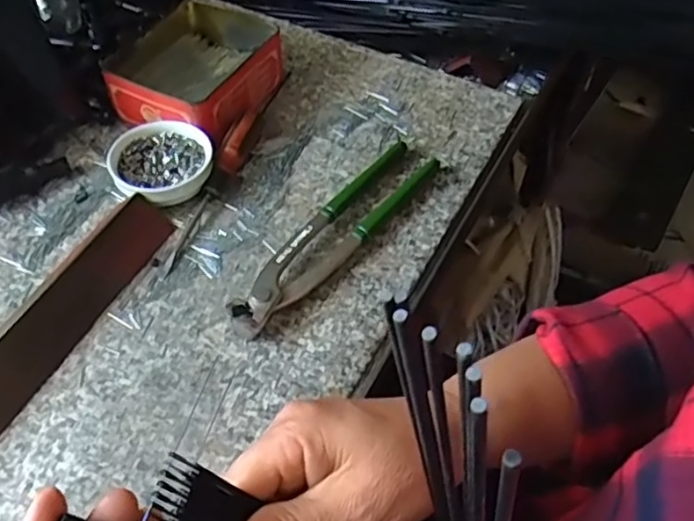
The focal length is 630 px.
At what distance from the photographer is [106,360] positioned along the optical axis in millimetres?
380

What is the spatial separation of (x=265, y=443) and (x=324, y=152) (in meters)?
0.282

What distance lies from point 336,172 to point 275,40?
13.0cm

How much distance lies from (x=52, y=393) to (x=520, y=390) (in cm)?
26.1

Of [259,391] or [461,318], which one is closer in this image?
[259,391]

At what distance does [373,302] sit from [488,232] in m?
0.559

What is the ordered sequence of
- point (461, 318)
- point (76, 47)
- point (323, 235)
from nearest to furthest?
1. point (323, 235)
2. point (76, 47)
3. point (461, 318)

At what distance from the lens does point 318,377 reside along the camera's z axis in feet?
1.235

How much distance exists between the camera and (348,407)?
277 millimetres

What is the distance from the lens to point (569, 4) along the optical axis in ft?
1.819

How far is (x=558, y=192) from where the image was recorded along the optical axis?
67.78 inches

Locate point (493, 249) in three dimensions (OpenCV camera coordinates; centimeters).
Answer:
(21.0, -1.6, 91.9)

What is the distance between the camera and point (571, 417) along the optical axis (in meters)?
0.323

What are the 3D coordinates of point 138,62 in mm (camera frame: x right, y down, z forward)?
(-175, -165, 521)

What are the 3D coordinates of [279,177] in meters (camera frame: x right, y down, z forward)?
(-0.051, -0.064, 0.478)

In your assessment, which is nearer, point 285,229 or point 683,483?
point 683,483

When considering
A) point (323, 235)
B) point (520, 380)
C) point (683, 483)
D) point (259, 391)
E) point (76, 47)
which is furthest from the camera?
point (76, 47)

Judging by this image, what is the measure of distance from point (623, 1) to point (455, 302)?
0.496 meters

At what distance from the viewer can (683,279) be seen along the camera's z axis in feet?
1.208

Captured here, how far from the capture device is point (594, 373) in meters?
0.326

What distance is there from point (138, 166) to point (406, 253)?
20.7 centimetres

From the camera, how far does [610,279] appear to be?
1364mm

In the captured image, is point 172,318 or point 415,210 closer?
point 172,318
